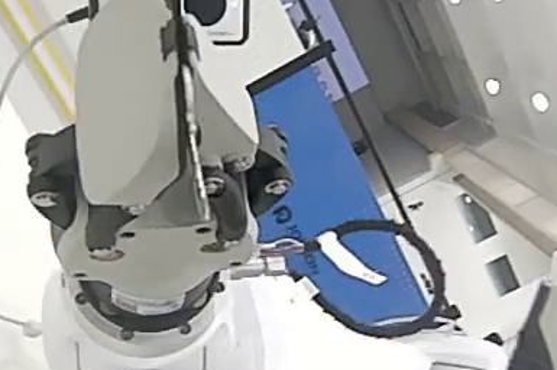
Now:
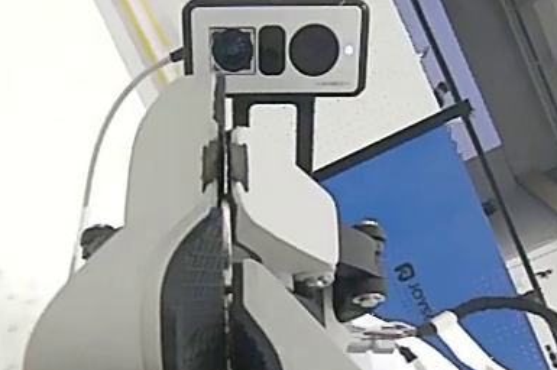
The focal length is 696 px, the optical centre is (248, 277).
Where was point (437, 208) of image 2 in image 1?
[309, 150]
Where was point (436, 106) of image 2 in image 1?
[300, 47]
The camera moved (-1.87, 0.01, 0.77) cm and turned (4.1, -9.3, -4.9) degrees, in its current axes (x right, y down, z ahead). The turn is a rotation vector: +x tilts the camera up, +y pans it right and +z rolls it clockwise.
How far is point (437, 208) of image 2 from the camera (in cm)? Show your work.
In image 1: (309, 150)
Lens distortion: small
With the camera's turn undone = (309, 150) rotated by (-4.1, 9.3, 4.9) degrees = (433, 209)
Disparity in x = 433 − 437 = -4 px, too small to triangulate
Estimated depth ≈ 314.3 cm
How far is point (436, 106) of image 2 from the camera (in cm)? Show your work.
In image 1: (300, 47)
Lens distortion: small
With the camera's turn undone = (300, 47) rotated by (-4.1, 9.3, 4.9) degrees = (431, 106)
Disparity in x = 431 − 436 = -5 px, too small to triangulate
Estimated depth ≈ 298.5 cm
